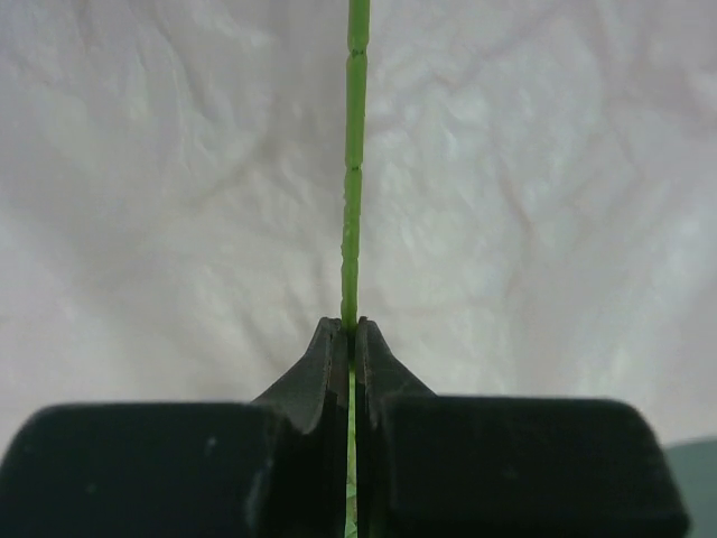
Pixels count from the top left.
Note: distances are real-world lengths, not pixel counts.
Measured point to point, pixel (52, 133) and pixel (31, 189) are 2.4 centimeters apart.
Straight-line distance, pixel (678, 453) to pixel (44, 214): 36.5 centimeters.
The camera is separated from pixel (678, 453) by 27.7 centimeters.
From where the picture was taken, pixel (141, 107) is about 13.9 centimeters away.
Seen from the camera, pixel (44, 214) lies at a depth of 15.7 centimeters.
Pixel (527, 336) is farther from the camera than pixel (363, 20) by 7.8 centimeters.
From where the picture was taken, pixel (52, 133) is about 14.1 centimeters away.
